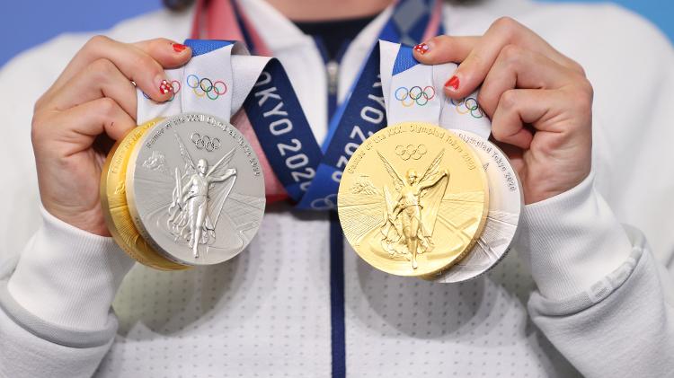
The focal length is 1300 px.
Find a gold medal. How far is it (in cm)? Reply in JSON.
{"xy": [412, 199], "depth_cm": 72.7}
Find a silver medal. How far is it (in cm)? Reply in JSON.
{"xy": [196, 189], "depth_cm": 72.5}
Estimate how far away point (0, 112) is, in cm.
92.3
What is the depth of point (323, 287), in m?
0.83
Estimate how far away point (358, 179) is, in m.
0.74
